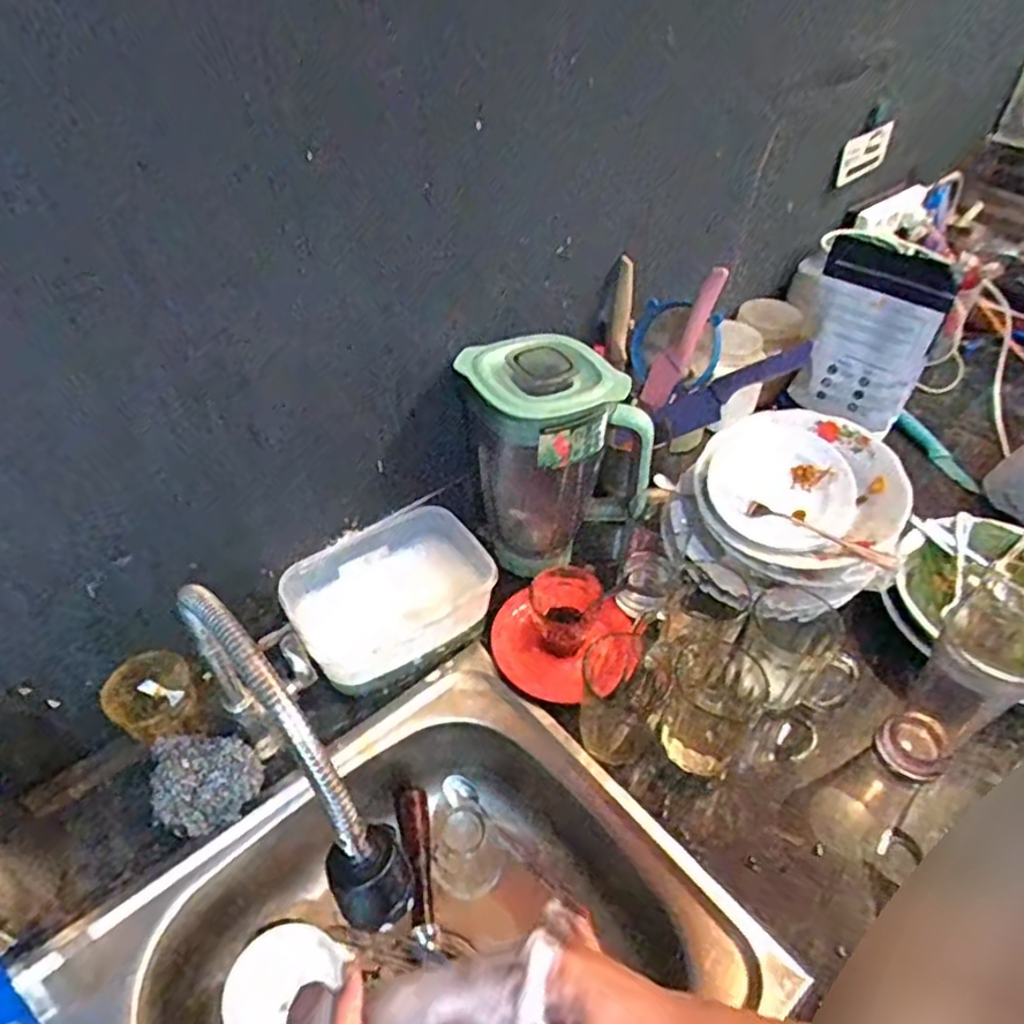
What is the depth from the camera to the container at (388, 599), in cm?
70.7
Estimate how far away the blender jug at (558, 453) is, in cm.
72.5
